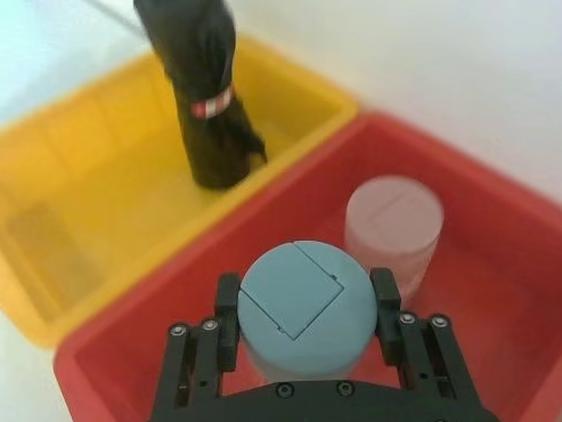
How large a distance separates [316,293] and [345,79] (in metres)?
0.199

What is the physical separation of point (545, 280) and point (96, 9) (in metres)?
0.560

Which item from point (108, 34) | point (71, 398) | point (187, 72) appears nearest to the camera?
point (71, 398)

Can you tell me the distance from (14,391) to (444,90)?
0.316m

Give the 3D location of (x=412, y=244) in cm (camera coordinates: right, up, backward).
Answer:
(6.4, -1.6, -22.0)

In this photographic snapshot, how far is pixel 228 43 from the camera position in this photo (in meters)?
0.251

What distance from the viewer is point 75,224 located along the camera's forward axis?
345 mm

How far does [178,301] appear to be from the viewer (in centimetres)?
24.9

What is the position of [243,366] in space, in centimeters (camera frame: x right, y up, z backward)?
(-2.2, -9.1, -26.8)

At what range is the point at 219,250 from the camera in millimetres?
250

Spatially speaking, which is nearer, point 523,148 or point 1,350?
point 523,148

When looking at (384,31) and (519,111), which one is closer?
(519,111)

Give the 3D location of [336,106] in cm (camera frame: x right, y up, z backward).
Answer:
(3.9, 7.3, -30.8)

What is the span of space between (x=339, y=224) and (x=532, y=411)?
165 mm

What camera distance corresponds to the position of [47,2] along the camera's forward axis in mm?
566

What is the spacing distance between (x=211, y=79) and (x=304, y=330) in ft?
0.549

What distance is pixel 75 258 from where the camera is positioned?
12.86 inches

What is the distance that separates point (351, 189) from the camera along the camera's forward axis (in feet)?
1.058

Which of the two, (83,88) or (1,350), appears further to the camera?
(83,88)

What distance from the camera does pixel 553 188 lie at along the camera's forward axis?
245 mm

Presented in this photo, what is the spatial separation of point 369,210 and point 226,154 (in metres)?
0.125

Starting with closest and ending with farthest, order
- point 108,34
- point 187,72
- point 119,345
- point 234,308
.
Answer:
point 234,308, point 119,345, point 187,72, point 108,34

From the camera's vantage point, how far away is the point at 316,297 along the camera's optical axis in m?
0.162
